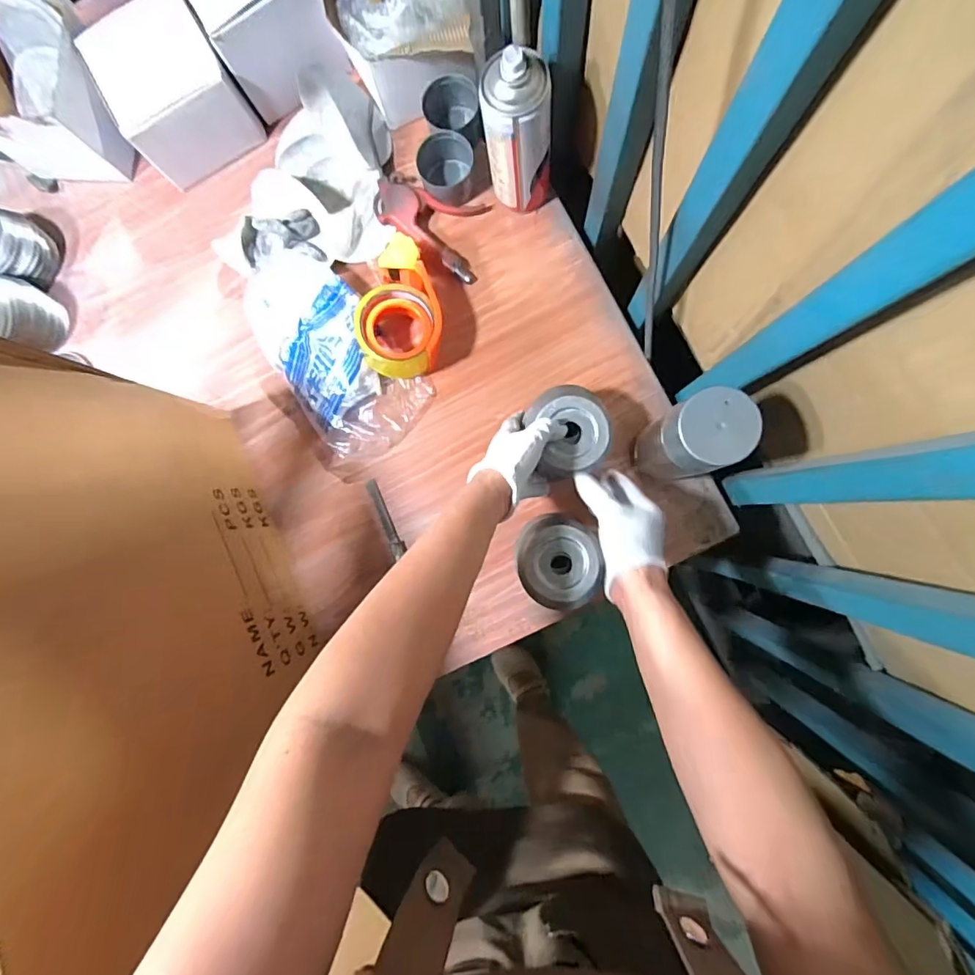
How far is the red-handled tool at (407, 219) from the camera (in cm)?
61.1
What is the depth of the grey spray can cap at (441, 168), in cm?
60.5
